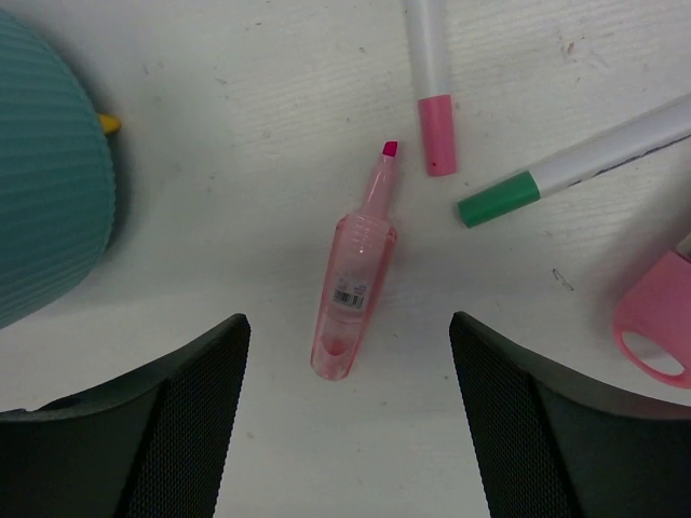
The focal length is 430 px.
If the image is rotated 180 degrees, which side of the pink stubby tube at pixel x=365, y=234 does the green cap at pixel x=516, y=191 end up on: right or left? left
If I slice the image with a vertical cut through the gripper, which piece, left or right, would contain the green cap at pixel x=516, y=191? right
